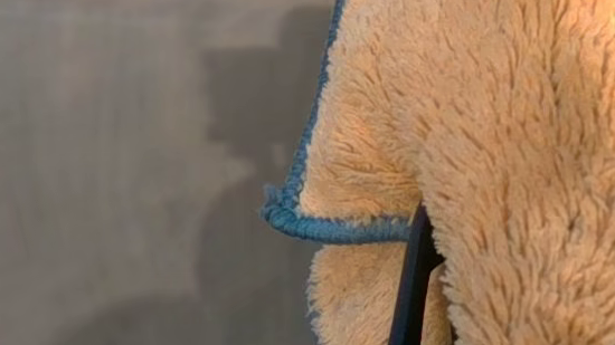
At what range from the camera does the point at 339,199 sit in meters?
0.147

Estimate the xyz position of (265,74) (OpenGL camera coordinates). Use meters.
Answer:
(-0.011, 0.027, -0.202)

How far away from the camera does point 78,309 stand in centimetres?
22.7

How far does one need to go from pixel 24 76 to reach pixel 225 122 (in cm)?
5.3

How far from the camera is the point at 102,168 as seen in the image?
0.213 m

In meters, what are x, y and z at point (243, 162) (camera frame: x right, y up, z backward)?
(-0.017, 0.003, -0.210)

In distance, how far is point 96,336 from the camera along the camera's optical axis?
230 millimetres

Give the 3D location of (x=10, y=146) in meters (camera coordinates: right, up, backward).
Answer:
(-0.079, 0.007, -0.213)

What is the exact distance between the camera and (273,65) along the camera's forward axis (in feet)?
0.659

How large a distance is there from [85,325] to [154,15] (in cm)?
9.6

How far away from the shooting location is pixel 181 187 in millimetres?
213

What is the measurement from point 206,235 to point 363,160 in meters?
0.088

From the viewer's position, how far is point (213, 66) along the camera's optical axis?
7.97 inches

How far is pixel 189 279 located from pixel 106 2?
8.0 centimetres

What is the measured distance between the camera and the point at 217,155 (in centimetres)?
21.0

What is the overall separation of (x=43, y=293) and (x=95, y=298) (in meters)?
0.015

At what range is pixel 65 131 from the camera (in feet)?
0.691
